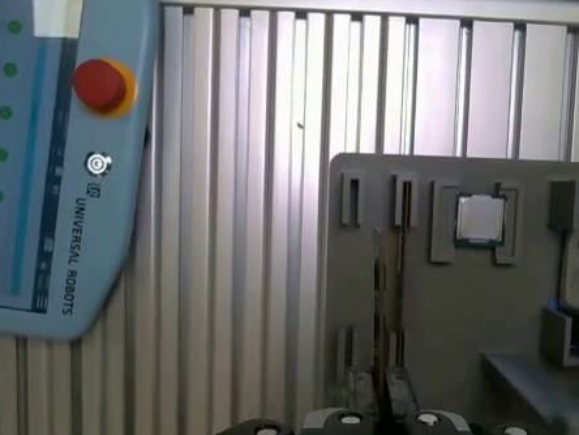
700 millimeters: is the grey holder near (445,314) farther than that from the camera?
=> no
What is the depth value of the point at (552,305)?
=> 35.5 centimeters
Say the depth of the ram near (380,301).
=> 35.5 centimeters
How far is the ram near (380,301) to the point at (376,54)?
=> 17.6 centimeters
